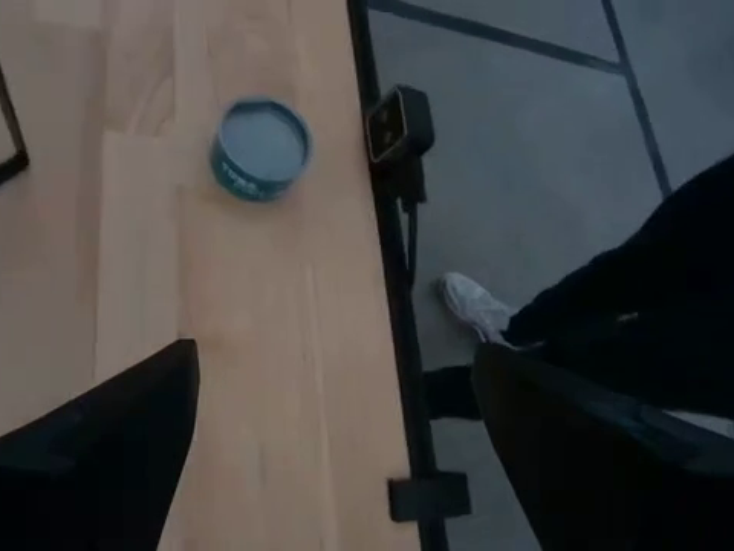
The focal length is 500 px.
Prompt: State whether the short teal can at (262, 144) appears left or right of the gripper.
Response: left

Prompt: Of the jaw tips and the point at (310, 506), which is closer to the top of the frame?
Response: The jaw tips

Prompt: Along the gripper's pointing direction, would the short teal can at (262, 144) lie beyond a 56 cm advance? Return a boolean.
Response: False

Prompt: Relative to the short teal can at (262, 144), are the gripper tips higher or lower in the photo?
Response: Lower

